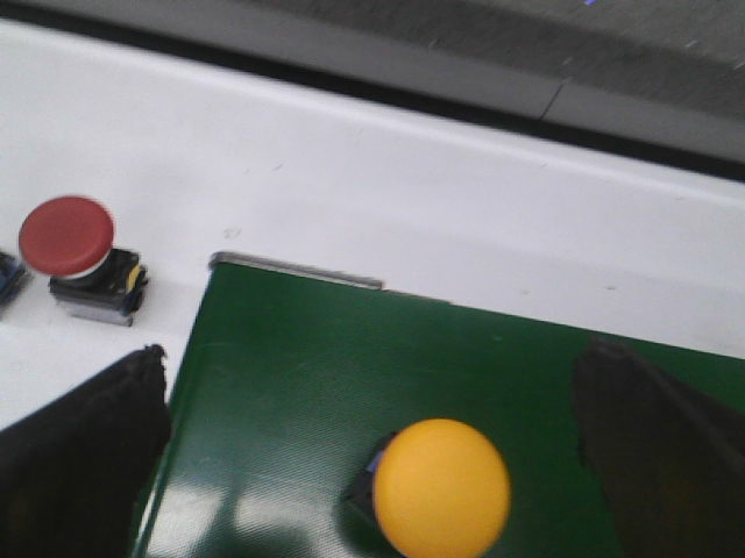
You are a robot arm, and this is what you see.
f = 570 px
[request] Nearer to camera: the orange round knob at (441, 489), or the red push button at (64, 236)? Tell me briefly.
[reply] Should be the orange round knob.
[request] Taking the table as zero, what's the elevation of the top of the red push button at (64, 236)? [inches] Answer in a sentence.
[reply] It reaches 2.9 inches.
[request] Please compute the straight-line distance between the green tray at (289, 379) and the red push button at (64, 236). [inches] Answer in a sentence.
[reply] It comes to 4.5 inches.
